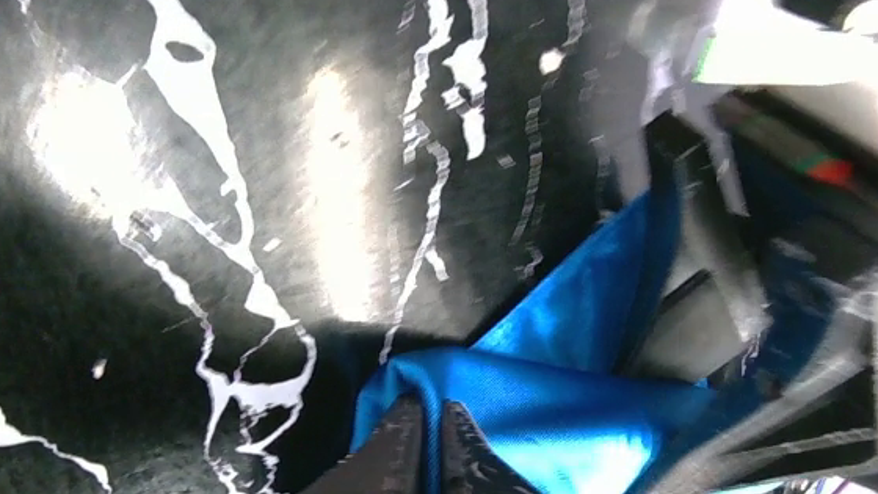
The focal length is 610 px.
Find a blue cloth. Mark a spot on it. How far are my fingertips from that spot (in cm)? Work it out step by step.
Where the fingertips would meet: pixel (435, 413), depth ≈ 14.9 cm
Blue cloth: pixel (574, 428), depth ≈ 16.8 cm
Ahead = object depth - fingertip depth = 16.8 - 14.9 = 1.9 cm
Right of the fingertips ≈ 3.8 cm
Down from the fingertips ≈ 0.7 cm
Distance = √(ahead² + right² + down²) = √(1.9² + 3.8² + 0.7²) = 4.3 cm
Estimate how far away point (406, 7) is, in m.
0.129
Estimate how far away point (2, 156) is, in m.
0.090
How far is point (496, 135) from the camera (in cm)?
15.7
